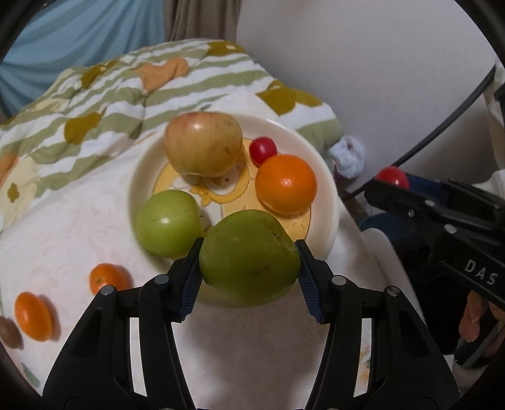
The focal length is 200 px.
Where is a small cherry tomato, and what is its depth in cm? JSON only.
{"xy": [263, 150], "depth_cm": 19.6}
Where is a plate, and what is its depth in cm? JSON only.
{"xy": [328, 202], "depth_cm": 17.7}
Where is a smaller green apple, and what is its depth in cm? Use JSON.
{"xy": [167, 224], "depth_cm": 12.3}
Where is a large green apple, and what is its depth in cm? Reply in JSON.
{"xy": [249, 255], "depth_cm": 7.8}
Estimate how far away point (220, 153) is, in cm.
15.1
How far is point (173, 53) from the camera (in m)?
0.672
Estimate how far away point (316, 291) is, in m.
0.071
